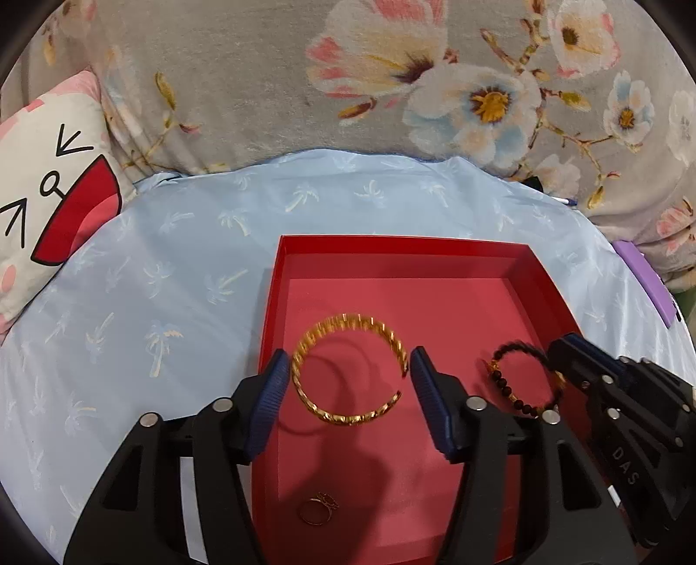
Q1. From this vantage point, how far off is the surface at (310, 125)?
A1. 340 mm

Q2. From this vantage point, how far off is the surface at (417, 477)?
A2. 133 mm

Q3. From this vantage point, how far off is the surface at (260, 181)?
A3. 333 mm

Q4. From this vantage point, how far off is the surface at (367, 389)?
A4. 176 mm

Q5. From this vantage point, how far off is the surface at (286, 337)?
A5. 200 mm

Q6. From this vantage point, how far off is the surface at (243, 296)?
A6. 223 mm

